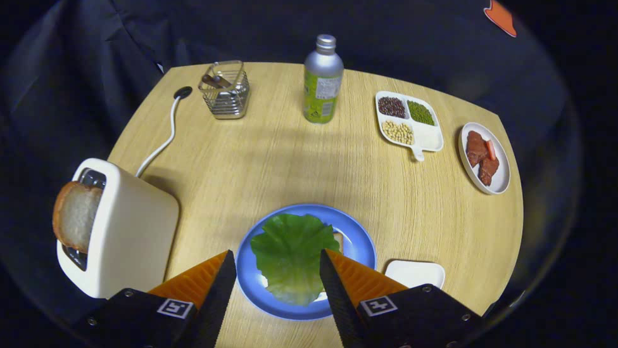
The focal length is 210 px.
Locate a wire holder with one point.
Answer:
(225, 89)

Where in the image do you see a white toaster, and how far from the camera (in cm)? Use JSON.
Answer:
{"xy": [130, 231], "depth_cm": 18.3}

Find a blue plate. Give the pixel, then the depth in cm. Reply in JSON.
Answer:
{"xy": [357, 245], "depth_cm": 30.1}

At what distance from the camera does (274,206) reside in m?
0.34

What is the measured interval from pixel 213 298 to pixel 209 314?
1.1 centimetres

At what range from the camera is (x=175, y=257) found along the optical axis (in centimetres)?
28.1

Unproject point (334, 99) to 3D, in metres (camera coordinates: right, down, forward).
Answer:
(0.050, -0.151, 0.350)

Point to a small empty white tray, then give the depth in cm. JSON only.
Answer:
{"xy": [415, 273], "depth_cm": 28.6}

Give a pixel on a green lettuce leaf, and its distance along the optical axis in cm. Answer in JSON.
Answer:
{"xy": [291, 255], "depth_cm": 27.4}

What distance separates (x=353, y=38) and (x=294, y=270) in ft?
1.99

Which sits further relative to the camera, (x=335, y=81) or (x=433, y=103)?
(x=433, y=103)

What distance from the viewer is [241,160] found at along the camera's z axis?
37.4cm

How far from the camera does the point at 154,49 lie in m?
0.52

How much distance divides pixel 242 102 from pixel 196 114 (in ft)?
0.44

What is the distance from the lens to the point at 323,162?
37.8 centimetres

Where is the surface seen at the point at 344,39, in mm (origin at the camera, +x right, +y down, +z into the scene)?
(113, -411, 445)

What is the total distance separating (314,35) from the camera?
0.46m

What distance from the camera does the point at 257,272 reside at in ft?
0.91

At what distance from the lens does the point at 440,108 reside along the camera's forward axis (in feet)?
1.50

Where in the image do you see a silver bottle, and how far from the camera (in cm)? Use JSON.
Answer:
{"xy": [323, 80], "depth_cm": 29.6}

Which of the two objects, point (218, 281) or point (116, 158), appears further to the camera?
point (116, 158)

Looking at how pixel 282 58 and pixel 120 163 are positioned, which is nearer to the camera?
pixel 120 163

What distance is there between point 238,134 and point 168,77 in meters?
0.43
